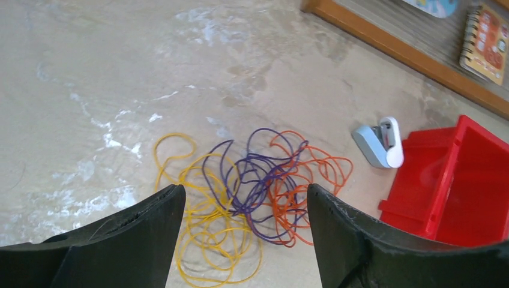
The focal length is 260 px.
<question>Give the depth of the small notebook @ (483, 57) relative to the camera. Answer in a sentence.</question>
<answer>The distance between the lens and the small notebook @ (483, 57) is 370mm.</answer>
<question>Give the depth of the small white stapler relative to the camera. Answer in a sentence.</question>
<answer>The distance between the lens and the small white stapler is 320mm.</answer>
<question>To get my fingers lined up with the small white stapler, which way and how far do I move sideways? Answer in a sentence.</question>
<answer>Lining my fingers up with the small white stapler takes a sideways move of 156mm right.</answer>
<question>If I wanted my jaws lined up with the small notebook @ (483, 57), how far would I slide sideways? Answer in a sentence.</question>
<answer>Lining my fingers up with the small notebook @ (483, 57) takes a sideways move of 334mm right.</answer>
